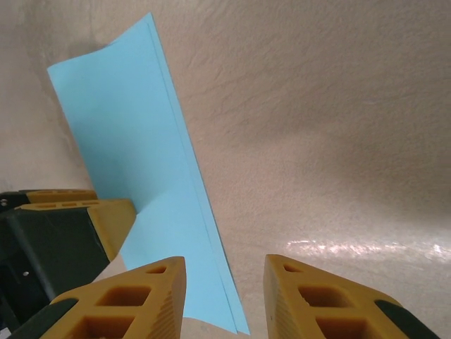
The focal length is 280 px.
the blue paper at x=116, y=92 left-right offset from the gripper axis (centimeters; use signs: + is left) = 7.1
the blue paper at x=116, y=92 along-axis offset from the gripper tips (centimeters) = 11.2
